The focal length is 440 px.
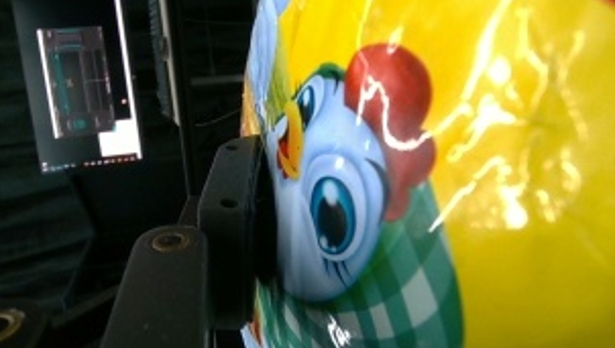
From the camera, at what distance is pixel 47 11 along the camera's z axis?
1.484m

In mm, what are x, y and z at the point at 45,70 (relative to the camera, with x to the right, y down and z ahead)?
(-922, -366, 1506)

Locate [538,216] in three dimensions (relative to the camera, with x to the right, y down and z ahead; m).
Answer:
(0.025, 0.005, 0.049)

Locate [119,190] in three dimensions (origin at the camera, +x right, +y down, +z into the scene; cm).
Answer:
(-73.4, 6.4, 168.5)

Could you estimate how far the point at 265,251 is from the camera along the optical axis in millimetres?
98

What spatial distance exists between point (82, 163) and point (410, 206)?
1724 millimetres

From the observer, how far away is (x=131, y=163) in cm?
159.6

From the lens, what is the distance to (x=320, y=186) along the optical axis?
0.077m

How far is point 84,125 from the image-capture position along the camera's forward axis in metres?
1.554

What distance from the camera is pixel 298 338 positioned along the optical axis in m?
0.088

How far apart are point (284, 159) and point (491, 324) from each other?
0.049 metres

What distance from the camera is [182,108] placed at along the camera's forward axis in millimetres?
1297

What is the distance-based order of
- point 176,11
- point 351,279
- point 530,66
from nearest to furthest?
point 530,66
point 351,279
point 176,11

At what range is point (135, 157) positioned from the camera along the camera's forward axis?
1.604 meters

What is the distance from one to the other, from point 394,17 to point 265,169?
0.051 m

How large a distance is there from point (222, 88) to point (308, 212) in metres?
1.788

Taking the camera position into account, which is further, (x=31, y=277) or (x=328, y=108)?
(x=31, y=277)

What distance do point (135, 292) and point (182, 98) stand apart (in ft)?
4.257

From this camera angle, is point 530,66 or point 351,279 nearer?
point 530,66

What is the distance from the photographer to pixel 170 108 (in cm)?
151.4

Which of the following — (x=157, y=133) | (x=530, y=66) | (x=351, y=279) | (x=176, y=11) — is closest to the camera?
(x=530, y=66)

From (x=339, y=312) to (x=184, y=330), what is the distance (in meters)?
0.027

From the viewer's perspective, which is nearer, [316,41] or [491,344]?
[491,344]
